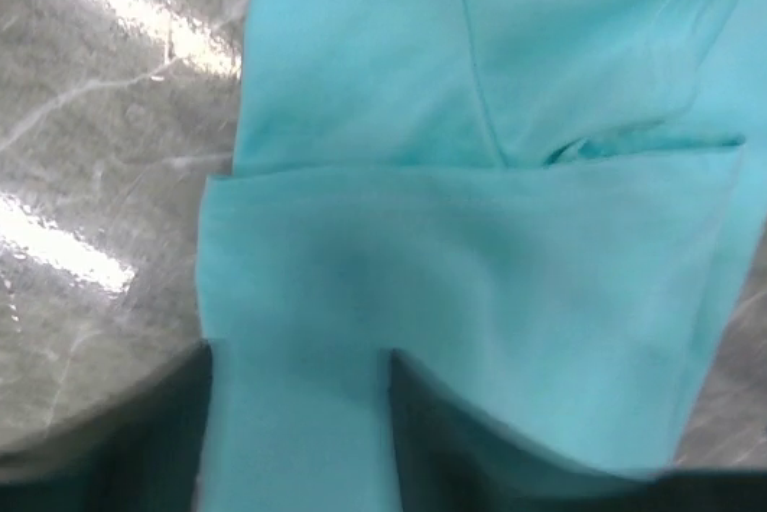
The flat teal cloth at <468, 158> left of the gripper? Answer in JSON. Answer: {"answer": false}
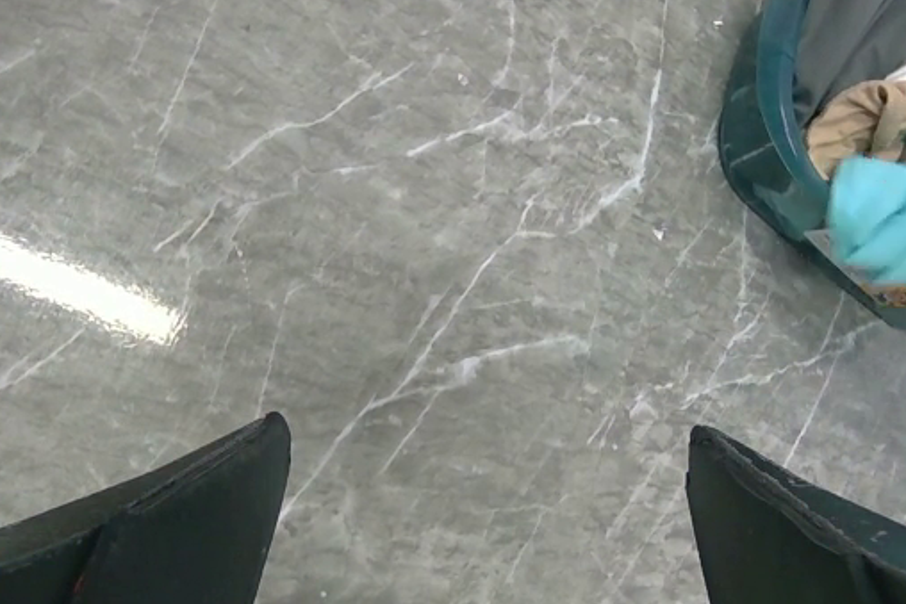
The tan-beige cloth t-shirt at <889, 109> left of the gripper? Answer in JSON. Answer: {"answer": false}
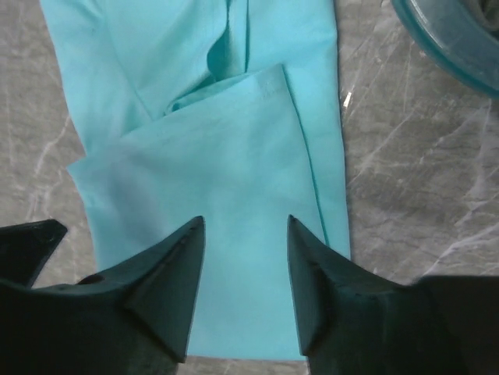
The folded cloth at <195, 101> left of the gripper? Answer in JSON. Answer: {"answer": true}
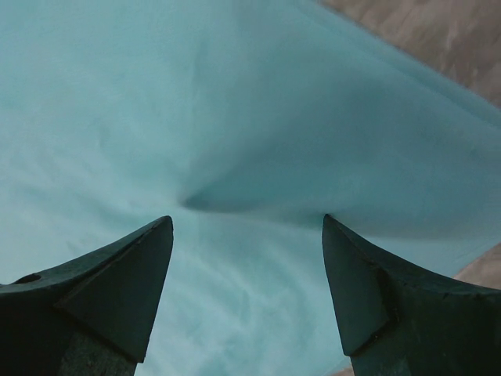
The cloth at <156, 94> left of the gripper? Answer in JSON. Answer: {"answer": true}
